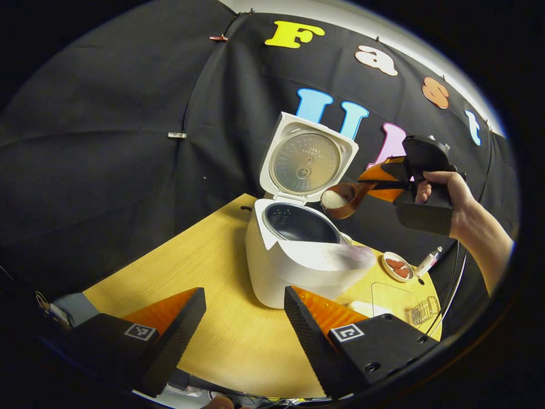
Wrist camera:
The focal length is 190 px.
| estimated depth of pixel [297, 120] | 0.381 metres |
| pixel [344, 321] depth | 0.083 metres |
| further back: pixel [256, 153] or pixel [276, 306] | Pixel [256, 153] |
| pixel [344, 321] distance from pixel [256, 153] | 0.839 metres |
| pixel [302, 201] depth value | 0.547 metres |
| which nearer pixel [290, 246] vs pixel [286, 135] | Pixel [290, 246] |
